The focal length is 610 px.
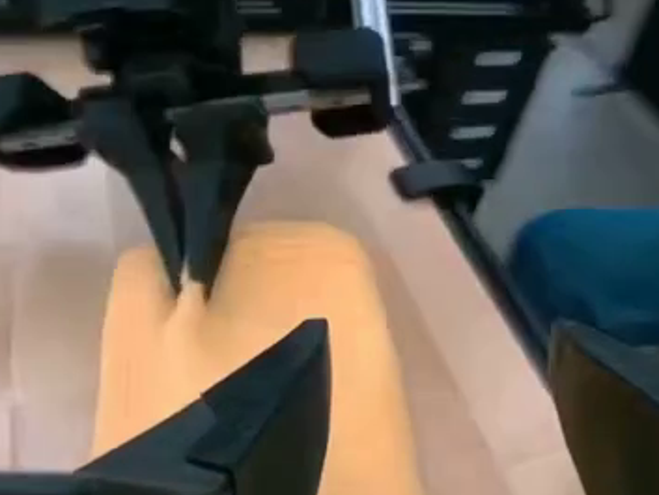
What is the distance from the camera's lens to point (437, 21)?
540 mm

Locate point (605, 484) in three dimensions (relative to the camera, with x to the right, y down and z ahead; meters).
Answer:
(0.042, 0.036, 0.087)

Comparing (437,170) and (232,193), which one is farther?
(437,170)

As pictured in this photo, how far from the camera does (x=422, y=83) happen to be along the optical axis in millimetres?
582

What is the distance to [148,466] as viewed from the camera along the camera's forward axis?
0.199 ft

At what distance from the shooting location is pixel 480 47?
57.6 centimetres

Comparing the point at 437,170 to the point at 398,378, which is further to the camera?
the point at 437,170

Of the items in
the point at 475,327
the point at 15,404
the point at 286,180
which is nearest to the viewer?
the point at 15,404

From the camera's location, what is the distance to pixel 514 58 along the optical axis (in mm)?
601

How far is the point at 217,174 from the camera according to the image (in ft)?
0.856

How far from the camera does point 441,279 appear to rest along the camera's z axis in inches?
14.05

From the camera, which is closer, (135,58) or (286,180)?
(135,58)

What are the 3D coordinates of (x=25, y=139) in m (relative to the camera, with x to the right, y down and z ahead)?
(-0.129, -0.046, 0.272)

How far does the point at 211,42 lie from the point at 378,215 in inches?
6.63

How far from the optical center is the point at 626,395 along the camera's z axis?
0.078 metres

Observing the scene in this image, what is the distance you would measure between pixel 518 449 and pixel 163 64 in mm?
231

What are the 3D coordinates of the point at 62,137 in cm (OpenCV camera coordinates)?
(-11.7, -4.9, 28.1)

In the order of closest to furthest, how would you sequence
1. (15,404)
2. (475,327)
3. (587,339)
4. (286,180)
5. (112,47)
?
(587,339) < (112,47) < (15,404) < (475,327) < (286,180)

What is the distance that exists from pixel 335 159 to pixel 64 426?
0.778 ft

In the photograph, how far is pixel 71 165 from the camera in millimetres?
299

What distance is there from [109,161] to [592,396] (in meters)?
0.227

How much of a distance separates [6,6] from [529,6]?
438 millimetres

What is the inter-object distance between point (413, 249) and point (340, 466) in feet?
0.505
